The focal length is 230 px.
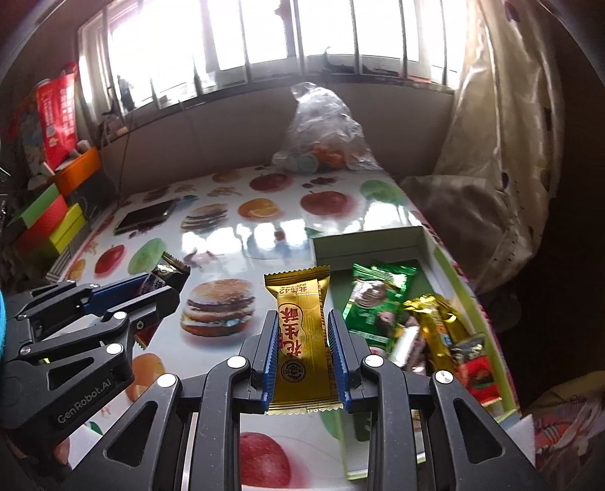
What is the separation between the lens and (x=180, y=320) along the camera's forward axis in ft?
0.80

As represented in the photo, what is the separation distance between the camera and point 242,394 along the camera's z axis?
6.7 cm

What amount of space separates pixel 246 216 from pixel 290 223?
0.08 metres

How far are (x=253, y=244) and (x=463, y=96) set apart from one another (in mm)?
669

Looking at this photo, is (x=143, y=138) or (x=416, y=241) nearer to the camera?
(x=416, y=241)

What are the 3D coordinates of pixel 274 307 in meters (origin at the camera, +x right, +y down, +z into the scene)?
(-0.030, 0.055, 0.249)

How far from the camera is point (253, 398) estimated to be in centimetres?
6.6

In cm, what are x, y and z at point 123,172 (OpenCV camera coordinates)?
(-55.6, -26.3, 52.9)

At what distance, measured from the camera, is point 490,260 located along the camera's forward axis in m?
0.42

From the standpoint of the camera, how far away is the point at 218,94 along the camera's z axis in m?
0.47

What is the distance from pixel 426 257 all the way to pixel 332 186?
247mm

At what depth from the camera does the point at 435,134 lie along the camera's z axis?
533 mm

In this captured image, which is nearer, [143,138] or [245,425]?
[245,425]

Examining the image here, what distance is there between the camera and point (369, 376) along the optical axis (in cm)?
7.3

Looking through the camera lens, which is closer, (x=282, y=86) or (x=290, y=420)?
(x=290, y=420)

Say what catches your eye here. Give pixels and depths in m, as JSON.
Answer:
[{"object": "slippery gold foil peanut-crisp bar", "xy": [301, 340], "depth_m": 0.105}]

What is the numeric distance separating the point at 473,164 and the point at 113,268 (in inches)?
35.23

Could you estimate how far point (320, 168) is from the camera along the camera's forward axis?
48.4 cm
